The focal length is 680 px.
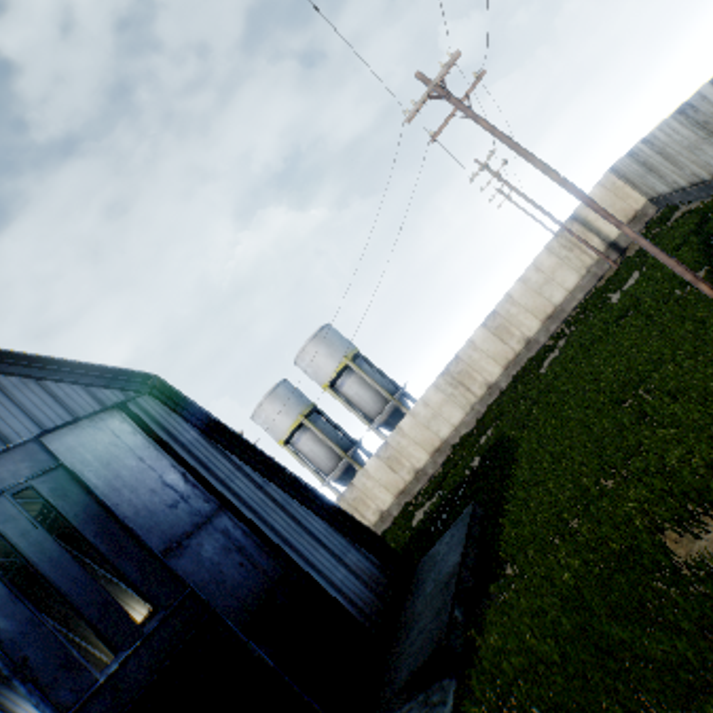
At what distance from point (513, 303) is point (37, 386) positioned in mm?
28916

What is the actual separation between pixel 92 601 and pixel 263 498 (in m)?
7.87

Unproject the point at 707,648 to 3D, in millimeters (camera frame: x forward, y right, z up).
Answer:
(8471, 4161, -3374)

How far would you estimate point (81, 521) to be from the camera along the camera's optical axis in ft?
54.1

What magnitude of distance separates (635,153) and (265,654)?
82.5ft

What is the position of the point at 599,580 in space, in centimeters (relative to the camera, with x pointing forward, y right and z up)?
(1215, 418, -374)

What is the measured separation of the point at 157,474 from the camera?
19.9m

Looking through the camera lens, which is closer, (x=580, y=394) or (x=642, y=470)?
(x=642, y=470)

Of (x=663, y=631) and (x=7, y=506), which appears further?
(x=7, y=506)

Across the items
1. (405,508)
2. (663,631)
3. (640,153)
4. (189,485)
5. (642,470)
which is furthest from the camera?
(405,508)

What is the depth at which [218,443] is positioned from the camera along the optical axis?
75.9 ft

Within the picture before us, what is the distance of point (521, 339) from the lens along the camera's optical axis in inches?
1633

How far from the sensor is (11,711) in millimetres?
27768

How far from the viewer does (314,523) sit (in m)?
23.2

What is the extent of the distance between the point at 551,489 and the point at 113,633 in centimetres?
1041

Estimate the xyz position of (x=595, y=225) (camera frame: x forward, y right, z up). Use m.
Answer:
(39.22, 14.22, 7.94)

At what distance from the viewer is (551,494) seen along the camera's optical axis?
18.0 meters

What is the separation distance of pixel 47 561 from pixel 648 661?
11760 millimetres

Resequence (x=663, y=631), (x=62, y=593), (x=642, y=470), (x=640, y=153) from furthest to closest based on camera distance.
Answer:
1. (x=640, y=153)
2. (x=62, y=593)
3. (x=642, y=470)
4. (x=663, y=631)

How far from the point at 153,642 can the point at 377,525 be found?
31.5 meters

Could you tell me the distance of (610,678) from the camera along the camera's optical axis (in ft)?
32.6

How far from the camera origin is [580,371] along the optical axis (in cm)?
2428

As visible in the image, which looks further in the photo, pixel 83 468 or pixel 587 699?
pixel 83 468
